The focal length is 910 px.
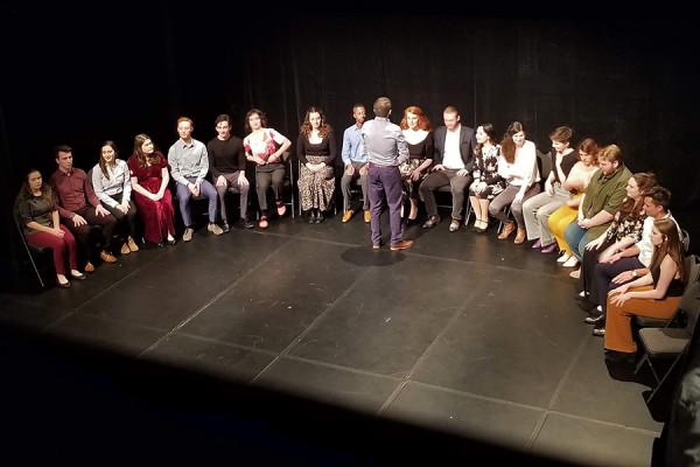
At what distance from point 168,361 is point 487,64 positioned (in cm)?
387

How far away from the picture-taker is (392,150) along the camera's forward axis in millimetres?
7141

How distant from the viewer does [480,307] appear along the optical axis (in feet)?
21.4

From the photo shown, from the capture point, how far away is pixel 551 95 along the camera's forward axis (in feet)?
25.6

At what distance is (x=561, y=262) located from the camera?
7.11 m

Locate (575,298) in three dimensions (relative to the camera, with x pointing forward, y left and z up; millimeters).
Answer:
(6547, -1617, -464)

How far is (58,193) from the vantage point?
7.39 metres

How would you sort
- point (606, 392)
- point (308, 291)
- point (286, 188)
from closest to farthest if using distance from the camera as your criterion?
point (606, 392) < point (308, 291) < point (286, 188)

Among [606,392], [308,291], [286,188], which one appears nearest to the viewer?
[606,392]

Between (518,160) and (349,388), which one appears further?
(518,160)

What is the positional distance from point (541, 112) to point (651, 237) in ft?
7.80

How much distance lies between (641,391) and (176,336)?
10.1 ft

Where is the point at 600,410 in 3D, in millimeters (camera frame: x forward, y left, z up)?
(5254, -1439, -1016)

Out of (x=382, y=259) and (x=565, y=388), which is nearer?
(x=565, y=388)

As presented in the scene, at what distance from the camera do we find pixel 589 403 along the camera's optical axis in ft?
17.5

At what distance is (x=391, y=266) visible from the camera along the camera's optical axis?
7234 mm

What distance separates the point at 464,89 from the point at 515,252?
1.69 meters

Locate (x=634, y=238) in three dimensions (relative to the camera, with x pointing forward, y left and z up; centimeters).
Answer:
(603, -187, -3)

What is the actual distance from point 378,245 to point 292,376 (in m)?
2.06

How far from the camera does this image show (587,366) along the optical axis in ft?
18.7

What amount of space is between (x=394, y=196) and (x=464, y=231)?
864 millimetres

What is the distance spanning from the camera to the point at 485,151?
768 centimetres

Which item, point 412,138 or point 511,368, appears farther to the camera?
point 412,138
